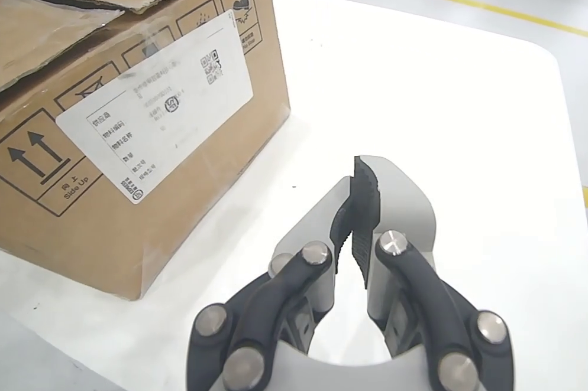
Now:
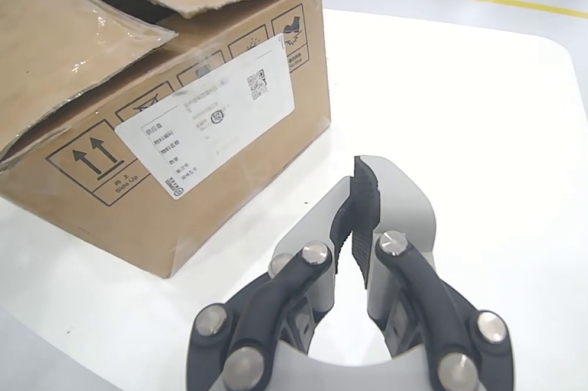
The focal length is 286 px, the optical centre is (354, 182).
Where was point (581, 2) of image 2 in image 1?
[568, 16]
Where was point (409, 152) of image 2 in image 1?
[399, 145]
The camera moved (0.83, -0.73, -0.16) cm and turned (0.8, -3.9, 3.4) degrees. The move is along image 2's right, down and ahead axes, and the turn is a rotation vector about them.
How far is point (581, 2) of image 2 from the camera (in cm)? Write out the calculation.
Same point in image 1: (568, 16)
Lens distortion: too large to triangulate
Depth by eye ≈ 184.9 cm
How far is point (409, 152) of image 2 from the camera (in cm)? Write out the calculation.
Same point in image 1: (399, 145)
Lens distortion: small
With the camera's turn undone = (399, 145) rotated by (-0.8, 3.9, -3.4) degrees = (417, 145)
Parallax in x = 417 - 409 = 8 px, too small to triangulate
Depth by eye ≈ 32.5 cm
